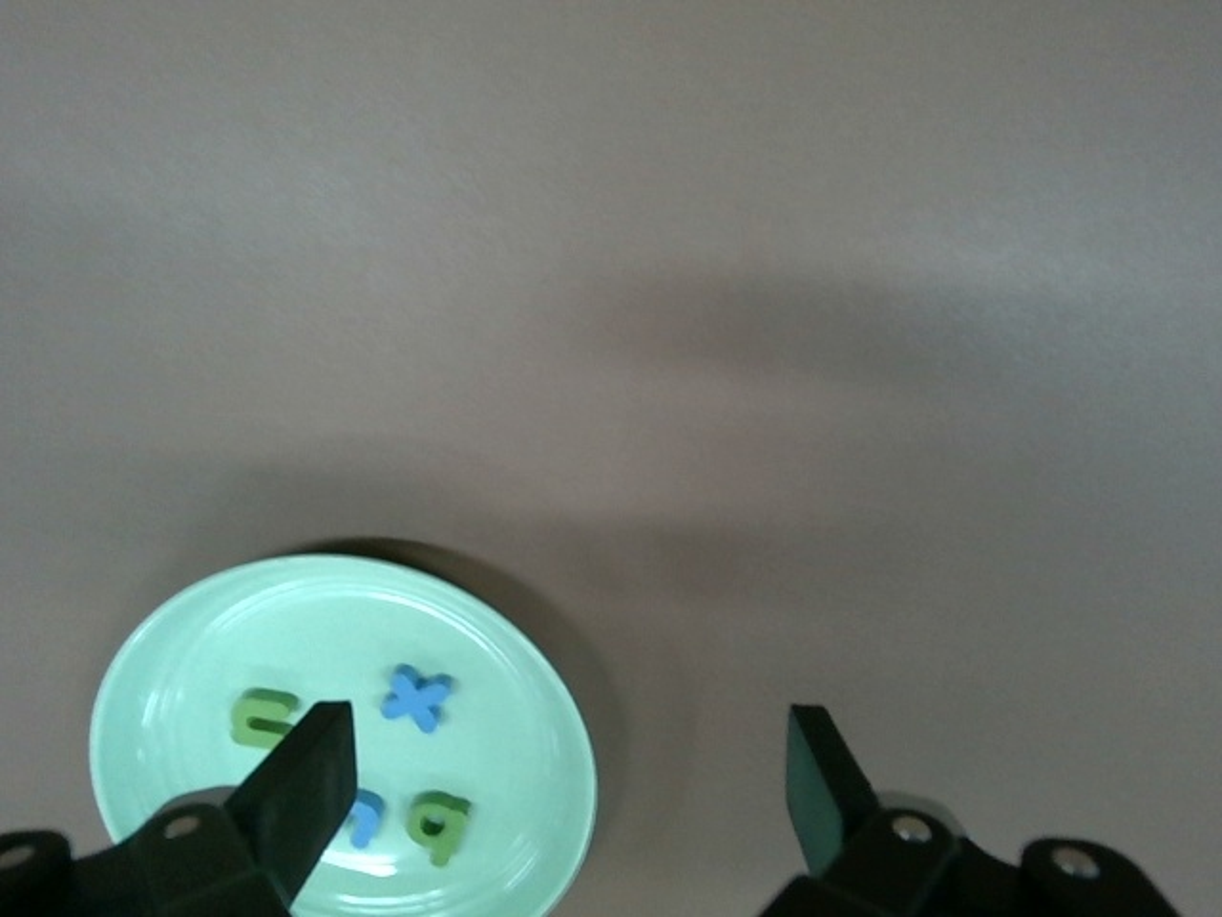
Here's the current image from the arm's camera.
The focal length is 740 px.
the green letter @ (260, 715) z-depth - 11.9 inches
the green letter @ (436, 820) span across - 1.0 inches
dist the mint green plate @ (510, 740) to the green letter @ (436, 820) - 2.1 inches
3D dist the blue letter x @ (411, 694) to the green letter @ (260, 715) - 2.5 inches
